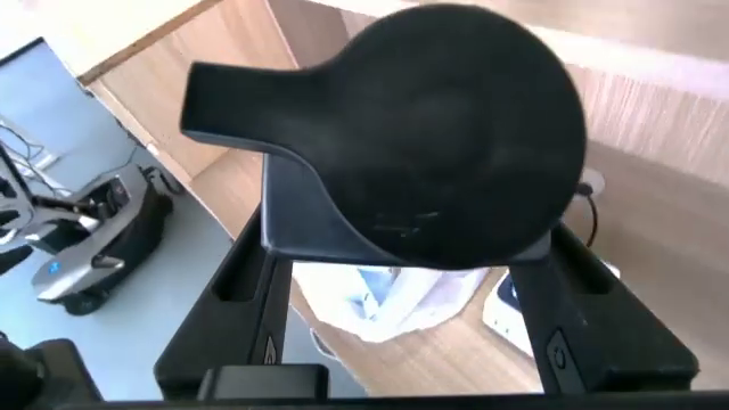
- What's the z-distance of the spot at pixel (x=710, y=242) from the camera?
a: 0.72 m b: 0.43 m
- b
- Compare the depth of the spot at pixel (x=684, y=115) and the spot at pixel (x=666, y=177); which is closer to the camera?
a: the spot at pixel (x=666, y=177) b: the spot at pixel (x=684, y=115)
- b
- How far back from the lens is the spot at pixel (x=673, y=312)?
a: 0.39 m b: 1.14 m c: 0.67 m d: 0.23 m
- a
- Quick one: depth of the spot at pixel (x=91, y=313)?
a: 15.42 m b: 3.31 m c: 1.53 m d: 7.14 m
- c
